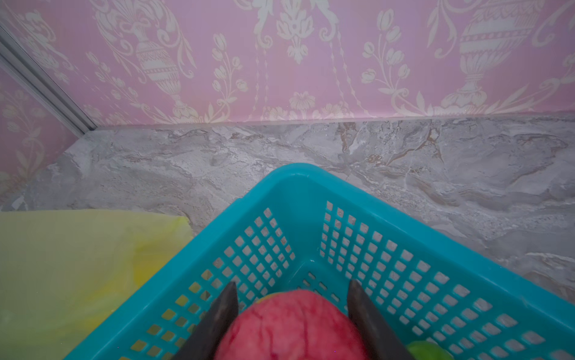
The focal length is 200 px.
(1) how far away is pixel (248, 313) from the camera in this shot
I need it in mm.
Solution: 72
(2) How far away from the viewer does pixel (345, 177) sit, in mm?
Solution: 299
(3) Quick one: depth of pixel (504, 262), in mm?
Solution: 202
